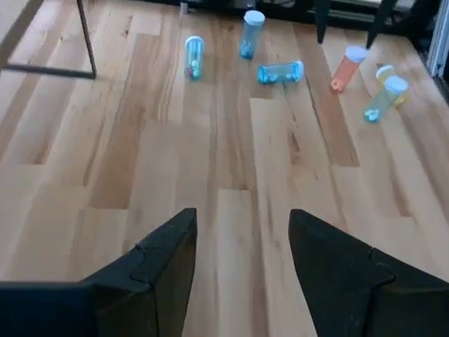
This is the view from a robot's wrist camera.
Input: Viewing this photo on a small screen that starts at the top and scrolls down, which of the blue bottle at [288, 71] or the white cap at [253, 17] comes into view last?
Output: The blue bottle.
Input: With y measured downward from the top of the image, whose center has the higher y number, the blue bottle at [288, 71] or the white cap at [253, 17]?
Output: The blue bottle.
